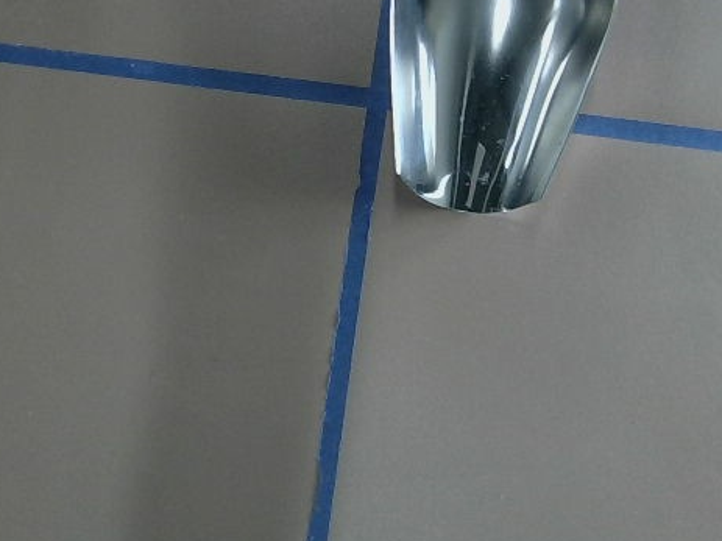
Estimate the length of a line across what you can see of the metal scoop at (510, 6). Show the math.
True size ≈ 9.6 cm
Edge pixels: (392, 6), (612, 6)
Size in the image = 612 - 392 = 220 px
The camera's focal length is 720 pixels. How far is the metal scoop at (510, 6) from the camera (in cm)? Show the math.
Distance from the camera = focal length · true size / size in the image = 720 · 9.6 / 220 = 31.4 cm
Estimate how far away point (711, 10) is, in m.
0.35
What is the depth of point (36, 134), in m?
0.37
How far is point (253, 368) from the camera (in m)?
0.36
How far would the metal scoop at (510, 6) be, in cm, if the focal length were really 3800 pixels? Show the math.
Distance from the camera = focal length · true size / size in the image = 3800 · 9.6 / 220 = 165.8 cm
